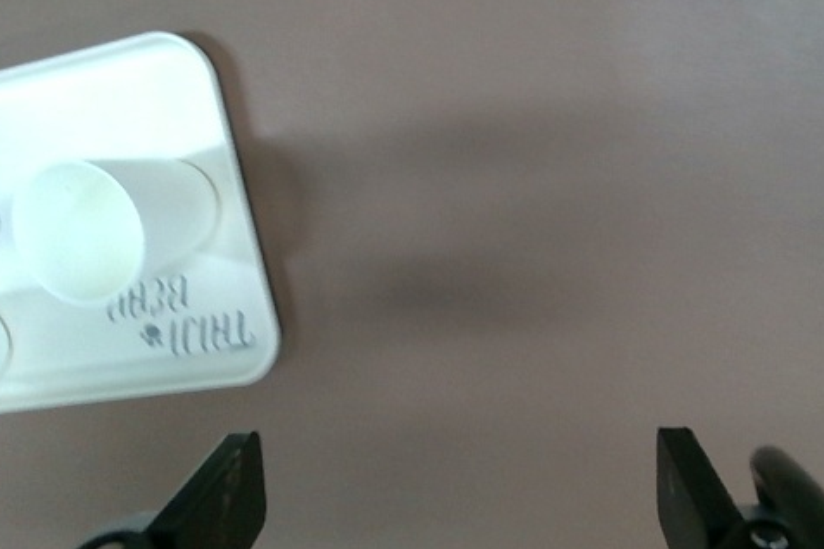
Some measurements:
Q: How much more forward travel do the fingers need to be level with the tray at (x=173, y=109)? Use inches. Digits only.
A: 10.0
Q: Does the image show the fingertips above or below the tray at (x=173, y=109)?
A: below
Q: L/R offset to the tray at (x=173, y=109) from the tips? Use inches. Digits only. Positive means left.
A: +7.4
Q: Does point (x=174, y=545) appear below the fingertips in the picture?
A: yes
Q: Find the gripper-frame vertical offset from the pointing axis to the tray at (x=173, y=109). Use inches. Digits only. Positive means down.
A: -3.3
